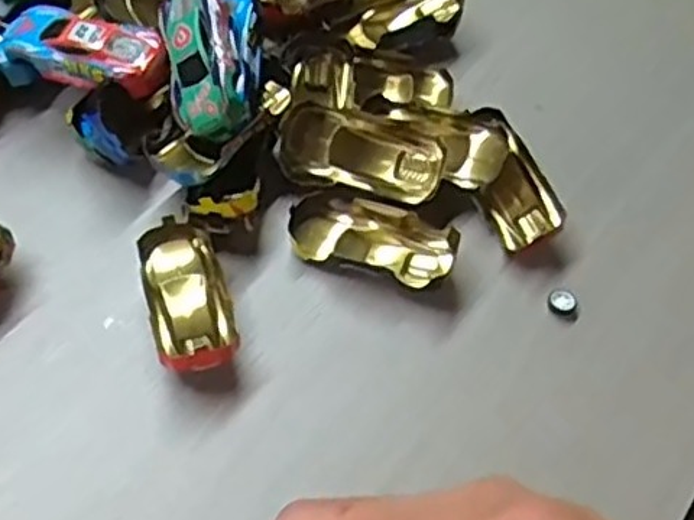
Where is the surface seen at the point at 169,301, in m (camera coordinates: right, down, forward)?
(-0.065, 0.015, 0.322)

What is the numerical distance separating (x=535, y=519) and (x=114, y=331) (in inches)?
7.08

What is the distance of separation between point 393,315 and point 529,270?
2.39 inches

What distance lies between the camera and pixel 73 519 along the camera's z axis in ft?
0.906

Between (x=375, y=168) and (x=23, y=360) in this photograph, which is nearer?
(x=23, y=360)

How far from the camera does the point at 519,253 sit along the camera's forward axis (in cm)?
34.7

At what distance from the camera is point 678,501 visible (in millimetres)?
297

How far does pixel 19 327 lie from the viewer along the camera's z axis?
314 millimetres

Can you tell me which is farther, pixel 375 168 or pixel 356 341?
pixel 375 168

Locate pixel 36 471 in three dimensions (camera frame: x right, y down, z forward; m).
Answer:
(-0.101, 0.069, 0.284)

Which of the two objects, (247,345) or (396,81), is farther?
(396,81)

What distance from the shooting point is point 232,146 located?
1.093 feet

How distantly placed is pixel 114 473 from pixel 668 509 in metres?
0.185

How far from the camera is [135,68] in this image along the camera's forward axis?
32.8 centimetres

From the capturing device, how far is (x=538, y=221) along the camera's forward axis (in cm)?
34.9

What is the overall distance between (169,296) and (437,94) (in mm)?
143

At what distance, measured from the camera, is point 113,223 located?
34.0 centimetres

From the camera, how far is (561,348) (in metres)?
0.329

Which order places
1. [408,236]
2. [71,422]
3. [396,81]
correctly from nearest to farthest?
[71,422] < [408,236] < [396,81]

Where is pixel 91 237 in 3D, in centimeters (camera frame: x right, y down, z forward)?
(-9.8, -0.9, 33.6)

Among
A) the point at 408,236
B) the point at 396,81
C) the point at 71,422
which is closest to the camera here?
the point at 71,422

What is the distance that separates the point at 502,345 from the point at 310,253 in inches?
3.16

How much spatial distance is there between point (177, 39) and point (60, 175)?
0.240 feet
